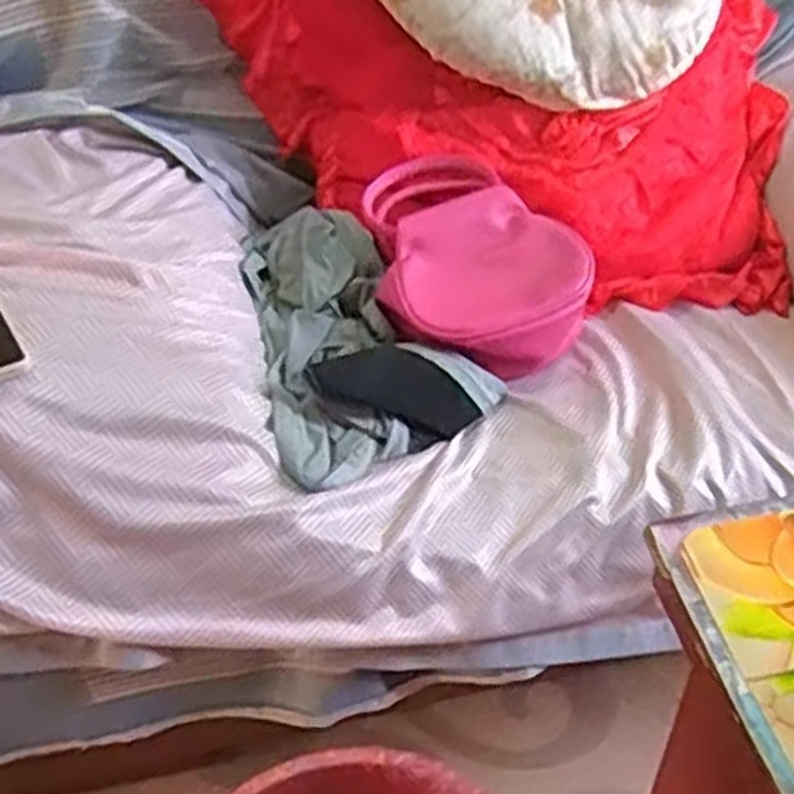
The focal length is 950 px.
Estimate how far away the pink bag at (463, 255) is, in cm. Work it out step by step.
Opposite edges: (380, 281), (594, 280)
Actual size ≈ 20.9 cm
Size in pixels = √((594 − 380)² + (281 − 280)²) = 214 px
Depth = focal length × actual size ÷ size in pixels = 950 × 20.9 ÷ 214 = 92.8 cm
